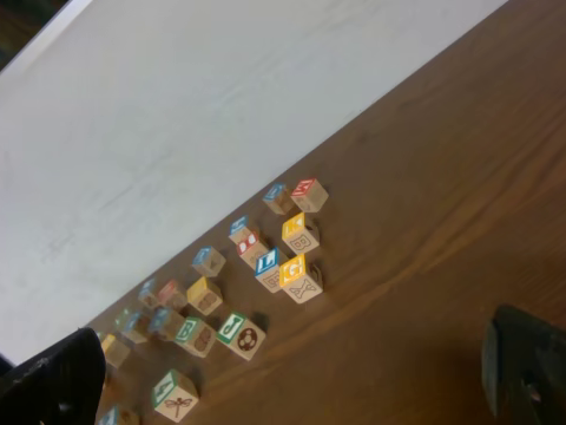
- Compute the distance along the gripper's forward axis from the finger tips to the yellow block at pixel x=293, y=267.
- ~0.24 m
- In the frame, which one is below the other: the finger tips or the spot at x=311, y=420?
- the spot at x=311, y=420
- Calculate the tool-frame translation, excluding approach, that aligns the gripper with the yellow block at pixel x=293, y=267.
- right 0.01 m / down 0.13 m
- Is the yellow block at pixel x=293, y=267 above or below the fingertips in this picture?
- above
